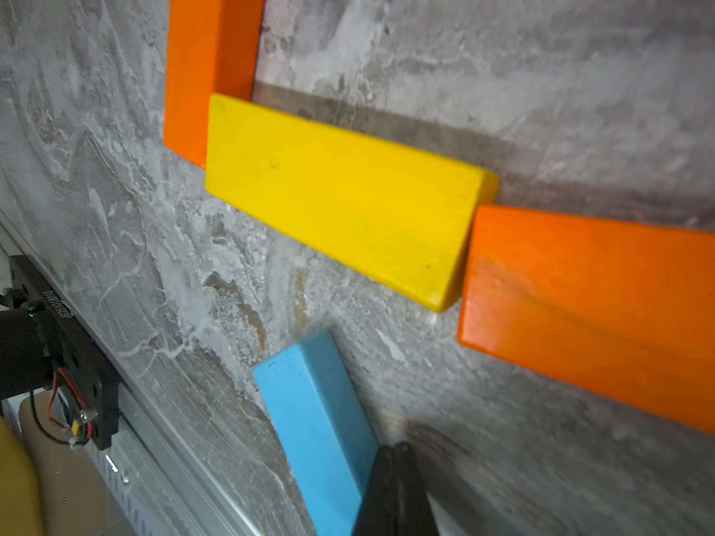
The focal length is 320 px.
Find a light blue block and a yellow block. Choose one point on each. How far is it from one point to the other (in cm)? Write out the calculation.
Light blue block: at (317, 417), depth ~ 9.2 cm
Yellow block: at (374, 200), depth ~ 7.3 cm
Difference in the image plane ~ 5.6 cm
Depth difference = 9.2 - 7.3 = 1.9 cm
Straight-line distance = sqrt(difference in the image plane**2 + depth difference**2) = sqrt(5.6**2 + 1.9**2) = 5.9 cm
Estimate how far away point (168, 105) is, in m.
0.112
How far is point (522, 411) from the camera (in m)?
0.079
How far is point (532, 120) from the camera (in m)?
0.068
